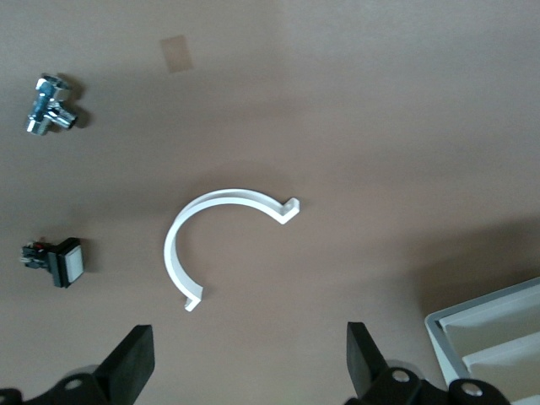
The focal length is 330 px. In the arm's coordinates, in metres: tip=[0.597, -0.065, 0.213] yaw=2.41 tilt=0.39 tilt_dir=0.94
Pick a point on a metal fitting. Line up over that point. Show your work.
Metal fitting: pixel (49, 105)
Going straight down, the gripper lands at: (253, 172)
Error right in the picture ≈ -0.186 m
Error up in the picture ≈ 0.080 m
Picture right, in the arm's axes = (cos(yaw), sin(yaw)) = (cos(2.41), sin(2.41)) = (-0.744, 0.668)
Picture up, in the arm's axes = (-sin(yaw), cos(yaw)) = (-0.668, -0.744)
Move = error right * picture right + error up * picture up = -0.186 * (-0.744, 0.668) + 0.080 * (-0.668, -0.744) = (0.085, -0.184) m
Goal = tip + move = (0.597, -0.065) + (0.085, -0.184) = (0.682, -0.249) m
Length of the move = sqrt(0.085^2 + (-0.184)^2) = 0.203 m
Lined up before moving (within 0.02 m)? 0.203 >= 0.02, so no
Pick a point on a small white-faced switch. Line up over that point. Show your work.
Small white-faced switch: pixel (59, 261)
Going straight down, the gripper lands at: (253, 172)
Error right in the picture ≈ -0.221 m
Error up in the picture ≈ -0.087 m
Picture right, in the arm's axes = (cos(yaw), sin(yaw)) = (cos(2.41), sin(2.41)) = (-0.744, 0.668)
Picture up, in the arm's axes = (-sin(yaw), cos(yaw)) = (-0.668, -0.744)
Move = error right * picture right + error up * picture up = -0.221 * (-0.744, 0.668) + (-0.087) * (-0.668, -0.744) = (0.223, -0.083) m
Goal = tip + move = (0.597, -0.065) + (0.223, -0.083) = (0.820, -0.148) m
Length of the move = sqrt(0.223^2 + (-0.083)^2) = 0.238 m
Lined up before moving (within 0.02 m)? 0.238 >= 0.02, so no
